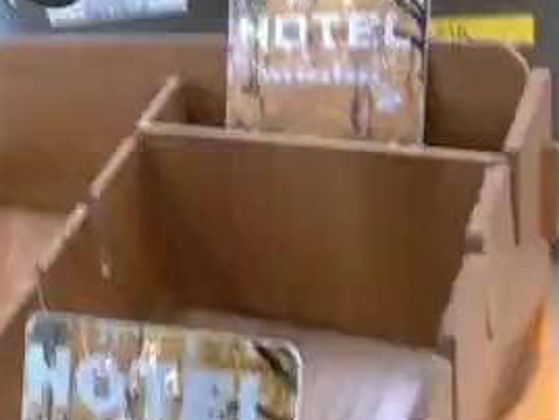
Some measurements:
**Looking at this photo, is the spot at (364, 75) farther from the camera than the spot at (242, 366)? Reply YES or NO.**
YES

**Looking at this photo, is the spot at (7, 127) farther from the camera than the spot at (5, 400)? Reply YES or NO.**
YES

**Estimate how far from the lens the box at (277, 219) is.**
21.2 cm

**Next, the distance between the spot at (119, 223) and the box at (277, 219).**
3.7 cm

